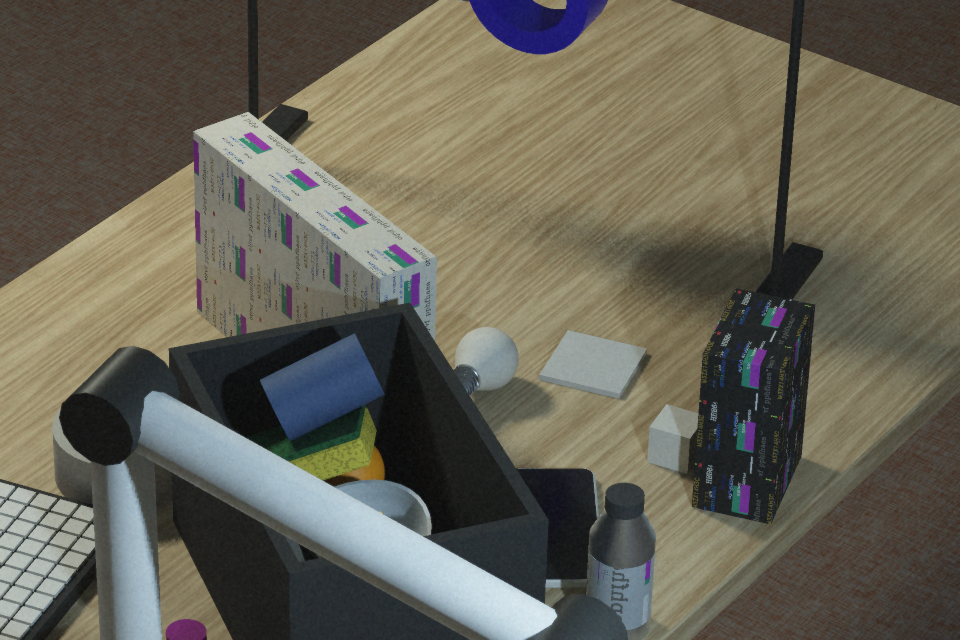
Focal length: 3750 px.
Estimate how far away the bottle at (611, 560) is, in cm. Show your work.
Real size ≈ 5.0 cm
Opposite edges: (588, 559), (653, 562)
Size in the image = √((653 − 588)² + (562 − 559)²) = 65 px
Depth = focal length × real size ÷ size in the image = 3750 × 5.0 ÷ 65 = 288.5 cm
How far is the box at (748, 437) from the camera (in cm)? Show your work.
Real size ≈ 18.1 cm
Opposite edges: (741, 517), (762, 294)
Size in the image = √((762 − 741)² + (517 − 294)²) = 224 px
Depth = focal length × real size ÷ size in the image = 3750 × 18.1 ÷ 224 = 303.0 cm
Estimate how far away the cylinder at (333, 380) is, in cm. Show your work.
Real size ≈ 8.1 cm
Opposite edges: (275, 410), (369, 363)
Size in the image = √((369 − 275)² + (410 − 363)²) = 105 px
Depth = focal length × real size ÷ size in the image = 3750 × 8.1 ÷ 105 = 289.3 cm
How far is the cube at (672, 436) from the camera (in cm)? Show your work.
Real size ≈ 5.2 cm
Opposite edges: (670, 468), (674, 406)
Size in the image = √((674 − 670)² + (468 − 406)²) = 62 px
Depth = focal length × real size ÷ size in the image = 3750 × 5.2 ÷ 62 = 314.5 cm
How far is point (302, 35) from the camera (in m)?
5.250
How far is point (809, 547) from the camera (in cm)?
431.1
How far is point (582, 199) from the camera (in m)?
3.432
